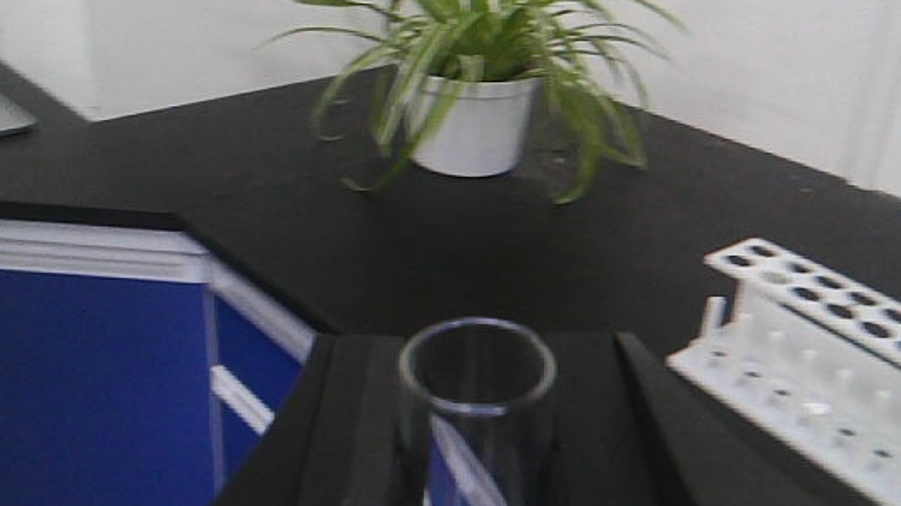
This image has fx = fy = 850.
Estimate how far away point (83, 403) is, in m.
1.04
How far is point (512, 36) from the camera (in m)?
0.97
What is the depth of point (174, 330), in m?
0.99
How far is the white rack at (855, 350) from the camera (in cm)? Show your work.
Physical size ≈ 13.7 cm
Endpoints: (802, 454), (884, 295)
Size in pixels = √((884 - 802)² + (454 - 295)²) = 179 px
Distance from the camera = focal length × physical size / size in pixels = 850 × 13.7 / 179 = 65.1 cm
